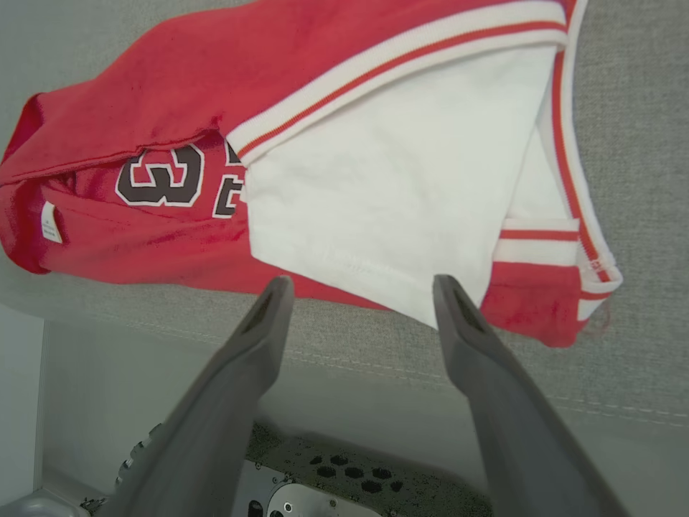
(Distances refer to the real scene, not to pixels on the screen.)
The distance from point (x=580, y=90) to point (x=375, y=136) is 3 inches.
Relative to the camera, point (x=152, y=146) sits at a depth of 9 inches.
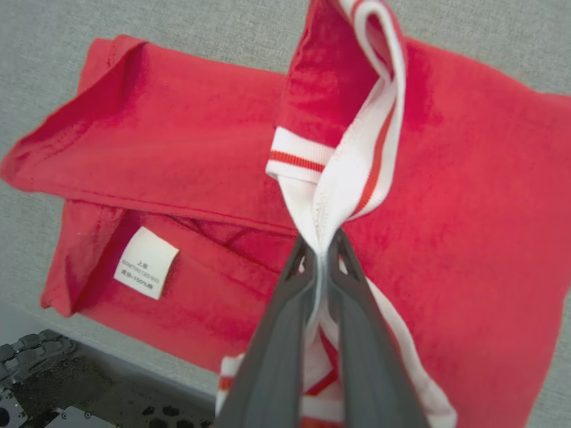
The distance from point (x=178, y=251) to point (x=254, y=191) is 2 inches.
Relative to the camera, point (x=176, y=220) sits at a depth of 6 inches.
